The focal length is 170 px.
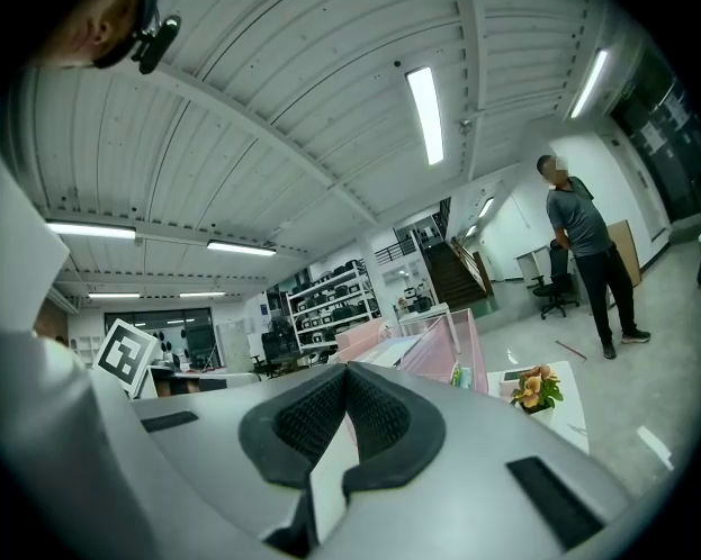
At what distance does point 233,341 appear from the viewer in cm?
443.6

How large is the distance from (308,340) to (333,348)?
0.575m

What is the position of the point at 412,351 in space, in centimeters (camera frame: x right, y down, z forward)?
(12.7, 14.7, 32.4)

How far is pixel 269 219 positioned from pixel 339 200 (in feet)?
3.829

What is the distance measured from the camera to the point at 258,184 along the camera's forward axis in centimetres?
177.0

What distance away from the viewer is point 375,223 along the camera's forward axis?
325.0 cm

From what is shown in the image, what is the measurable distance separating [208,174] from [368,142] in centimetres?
182.7

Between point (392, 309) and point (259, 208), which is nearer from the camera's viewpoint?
point (259, 208)

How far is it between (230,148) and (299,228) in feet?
6.229

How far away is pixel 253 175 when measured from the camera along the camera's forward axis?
5.307 feet

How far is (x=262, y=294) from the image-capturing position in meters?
4.649

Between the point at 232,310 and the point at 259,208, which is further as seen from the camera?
the point at 232,310

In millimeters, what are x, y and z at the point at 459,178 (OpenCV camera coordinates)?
(2022, -1880, 2548)

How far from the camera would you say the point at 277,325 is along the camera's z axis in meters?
4.295

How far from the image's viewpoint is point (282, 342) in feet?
12.382

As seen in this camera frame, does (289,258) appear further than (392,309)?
Yes

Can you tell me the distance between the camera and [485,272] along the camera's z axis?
359.1 centimetres

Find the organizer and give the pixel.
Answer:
(468, 335)
